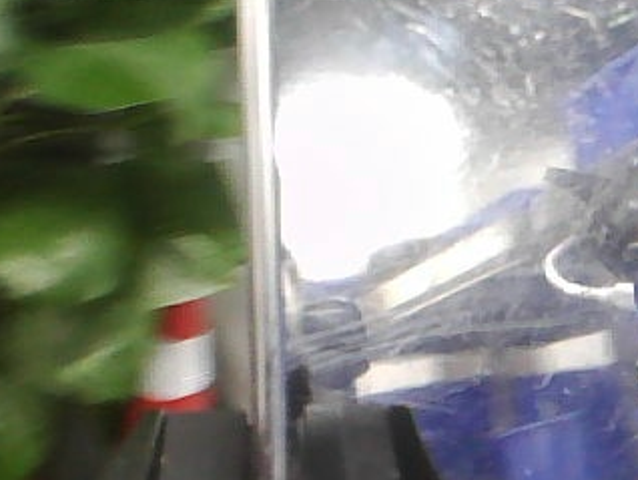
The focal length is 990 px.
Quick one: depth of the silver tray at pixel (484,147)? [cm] It's roughly 15.5 cm from the lens.
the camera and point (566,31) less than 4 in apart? No.
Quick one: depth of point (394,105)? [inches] Roughly 5.9 in.
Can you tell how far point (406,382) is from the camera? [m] The depth is 0.154 m.
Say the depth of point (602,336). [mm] Close to 165 mm.
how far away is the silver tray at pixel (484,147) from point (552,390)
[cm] About 4.1 cm.
